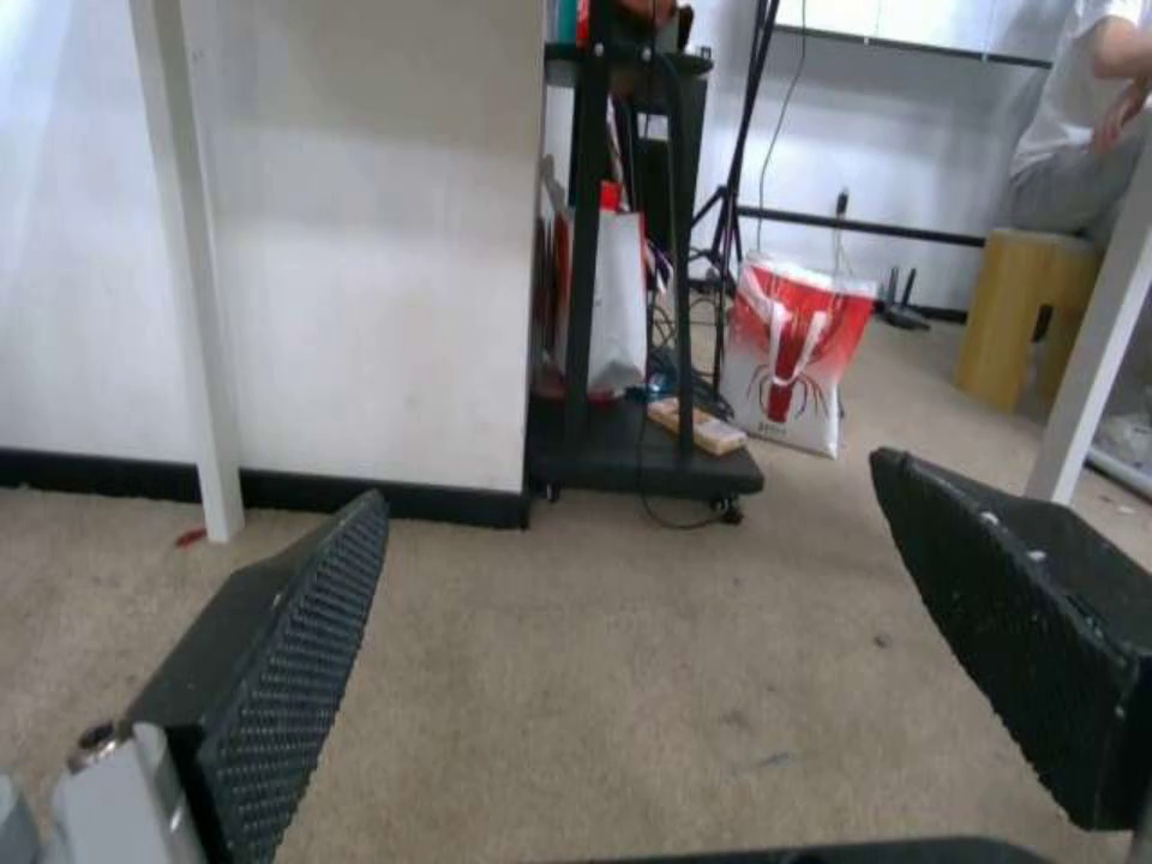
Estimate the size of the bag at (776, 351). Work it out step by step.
Actual span ~ 25.7 cm
Endpoints: (727, 340), (845, 368)
Span in the image = sqrt((845 - 727)**2 + (368 - 340)**2) = 121 px
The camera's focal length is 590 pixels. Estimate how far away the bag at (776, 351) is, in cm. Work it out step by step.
Distance = focal length * actual span / span in the image = 590 * 25.7 / 121 = 125.3 cm
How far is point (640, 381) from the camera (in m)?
1.149
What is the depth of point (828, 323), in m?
1.259
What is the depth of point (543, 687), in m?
0.676
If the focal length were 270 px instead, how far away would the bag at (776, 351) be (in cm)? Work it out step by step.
Distance = focal length * actual span / span in the image = 270 * 25.7 / 121 = 57.3 cm
